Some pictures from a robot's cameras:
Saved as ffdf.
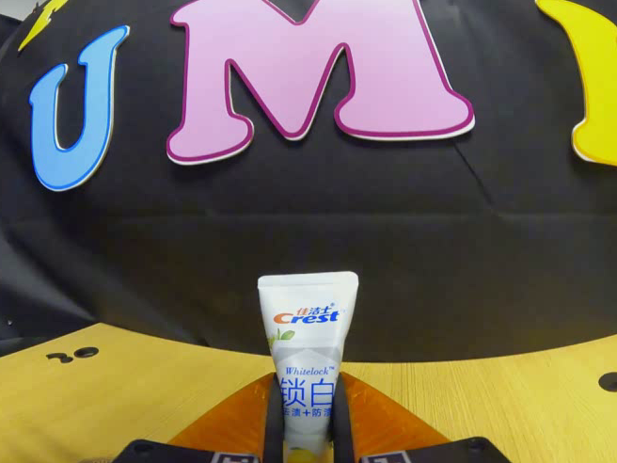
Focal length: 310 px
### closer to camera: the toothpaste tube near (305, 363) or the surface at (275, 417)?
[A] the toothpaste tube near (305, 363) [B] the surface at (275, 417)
B

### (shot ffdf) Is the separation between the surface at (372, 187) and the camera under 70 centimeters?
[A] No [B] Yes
B

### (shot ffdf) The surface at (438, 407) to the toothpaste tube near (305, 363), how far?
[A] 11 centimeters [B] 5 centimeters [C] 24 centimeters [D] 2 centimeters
C

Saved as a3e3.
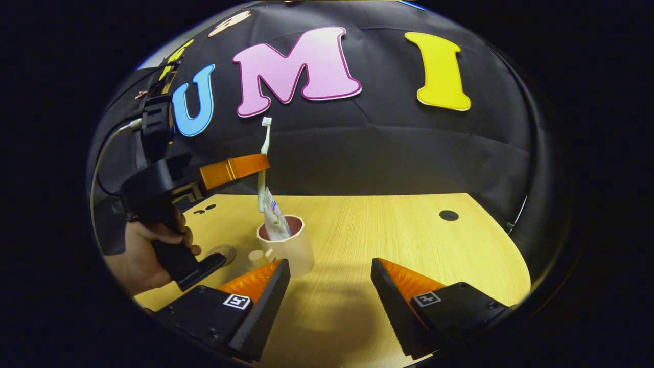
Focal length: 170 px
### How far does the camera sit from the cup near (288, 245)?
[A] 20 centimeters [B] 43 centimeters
A

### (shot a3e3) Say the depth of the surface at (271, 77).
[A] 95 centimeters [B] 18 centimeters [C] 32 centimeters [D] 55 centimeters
C

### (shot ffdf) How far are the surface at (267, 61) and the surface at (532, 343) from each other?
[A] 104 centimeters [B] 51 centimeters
B

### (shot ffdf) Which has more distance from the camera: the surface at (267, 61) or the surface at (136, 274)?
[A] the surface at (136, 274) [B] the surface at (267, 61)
A

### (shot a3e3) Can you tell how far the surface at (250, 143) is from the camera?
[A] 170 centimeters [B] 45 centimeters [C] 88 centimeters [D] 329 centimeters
B

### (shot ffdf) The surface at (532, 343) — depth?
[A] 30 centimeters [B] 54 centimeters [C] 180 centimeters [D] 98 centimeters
A

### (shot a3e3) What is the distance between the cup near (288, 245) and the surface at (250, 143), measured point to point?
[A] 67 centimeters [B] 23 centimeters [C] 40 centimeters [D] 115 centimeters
C

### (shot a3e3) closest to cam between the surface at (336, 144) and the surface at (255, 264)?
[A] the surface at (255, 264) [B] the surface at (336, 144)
A

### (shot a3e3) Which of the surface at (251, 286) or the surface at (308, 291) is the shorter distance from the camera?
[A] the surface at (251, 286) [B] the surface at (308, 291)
A

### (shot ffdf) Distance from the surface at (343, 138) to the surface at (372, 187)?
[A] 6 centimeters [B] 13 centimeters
A

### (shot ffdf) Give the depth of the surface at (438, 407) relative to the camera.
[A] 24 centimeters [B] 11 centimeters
A

